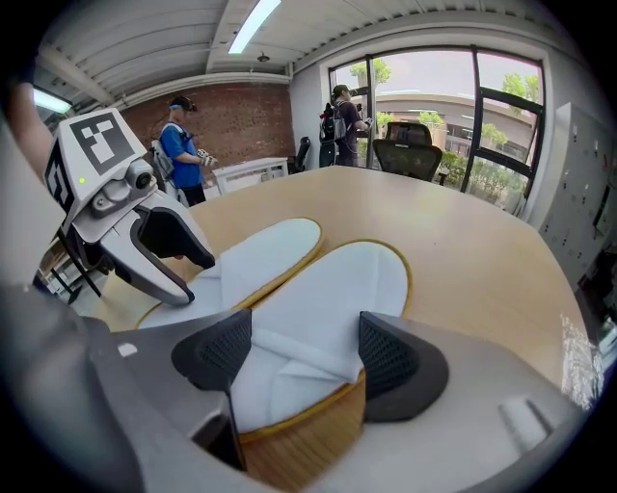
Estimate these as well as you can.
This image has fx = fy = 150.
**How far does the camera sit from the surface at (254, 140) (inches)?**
106.3

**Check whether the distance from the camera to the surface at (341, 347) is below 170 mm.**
yes

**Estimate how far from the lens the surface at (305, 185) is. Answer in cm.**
44.8

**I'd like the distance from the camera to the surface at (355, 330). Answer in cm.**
8.6

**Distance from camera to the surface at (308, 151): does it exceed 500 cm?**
no

